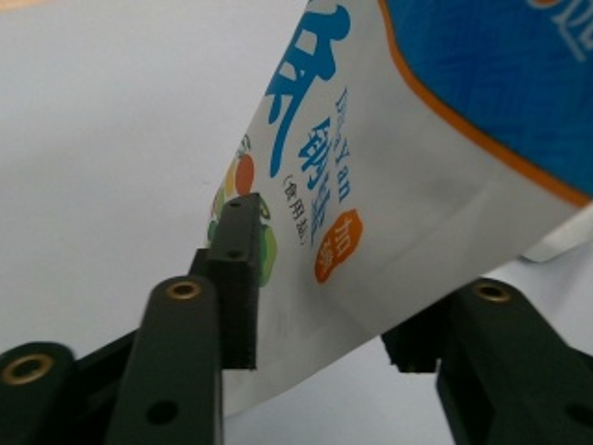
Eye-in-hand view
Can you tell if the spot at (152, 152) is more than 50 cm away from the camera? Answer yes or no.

no

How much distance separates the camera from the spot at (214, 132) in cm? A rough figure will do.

The camera depth at the spot at (214, 132) is 23 cm.

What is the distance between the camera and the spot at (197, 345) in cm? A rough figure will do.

From where the picture was taken, the spot at (197, 345) is about 6 cm away.

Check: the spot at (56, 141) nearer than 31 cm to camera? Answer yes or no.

yes

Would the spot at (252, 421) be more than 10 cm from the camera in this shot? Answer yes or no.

yes

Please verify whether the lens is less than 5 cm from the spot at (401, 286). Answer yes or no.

no

